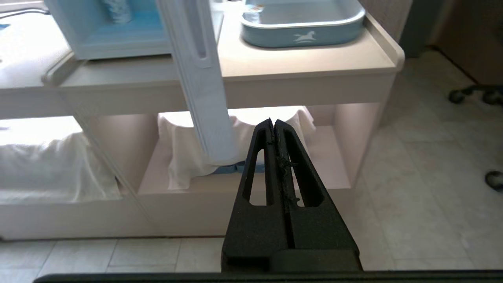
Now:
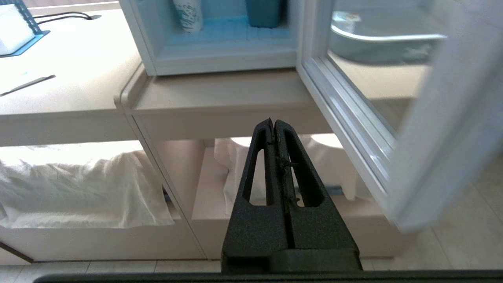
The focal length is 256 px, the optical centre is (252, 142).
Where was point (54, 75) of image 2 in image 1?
[2, 60]
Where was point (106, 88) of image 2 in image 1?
[40, 70]
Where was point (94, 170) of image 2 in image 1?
[48, 149]
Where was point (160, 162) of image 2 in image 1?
[95, 137]
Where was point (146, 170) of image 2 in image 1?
[94, 149]
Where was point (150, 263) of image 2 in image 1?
[111, 241]
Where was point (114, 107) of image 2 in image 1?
[40, 84]
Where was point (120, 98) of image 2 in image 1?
[46, 77]
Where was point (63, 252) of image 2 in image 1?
[29, 230]
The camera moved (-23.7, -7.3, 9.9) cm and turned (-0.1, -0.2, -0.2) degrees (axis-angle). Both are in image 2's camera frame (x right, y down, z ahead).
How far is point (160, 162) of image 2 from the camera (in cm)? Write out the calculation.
Match in image 1: (95, 137)
Lens distortion: small
Corrected for the turn = (95, 137) rotated by (0.1, 0.2, 0.2) degrees = (96, 136)
Parallax in x = 96 - 160 = -64 px
Pixels from centre = 96 - 252 = -156 px
Depth = (focal length * move right - pixels from centre * move ahead) / parallax = (256 * (-23.7) - (-156) * 9.9) / (-64) = (-6067.2 - (-1544.4)) / (-64) = -4522.8 / (-64) = 70.7 cm
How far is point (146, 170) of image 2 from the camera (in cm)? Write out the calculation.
Match in image 1: (94, 149)
Lens distortion: small
Corrected for the turn = (94, 149) rotated by (0.1, 0.2, 0.2) degrees = (95, 148)
Parallax in x = 95 - 146 = -51 px
Pixels from centre = 95 - 252 = -157 px
Depth = (focal length * move right - pixels from centre * move ahead) / parallax = (256 * (-23.7) - (-157) * 9.9) / (-51) = (-6067.2 - (-1554.3)) / (-51) = -4512.9 / (-51) = 88.5 cm
